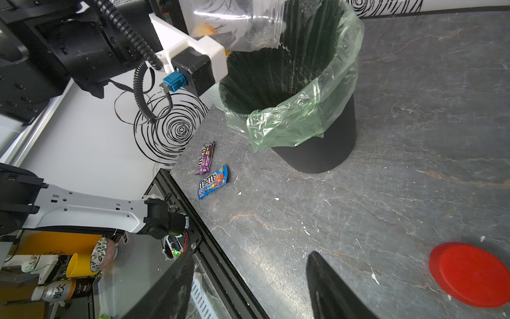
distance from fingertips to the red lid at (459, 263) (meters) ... 0.319
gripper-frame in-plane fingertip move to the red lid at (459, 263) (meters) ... 0.275 to the right and 0.131 down
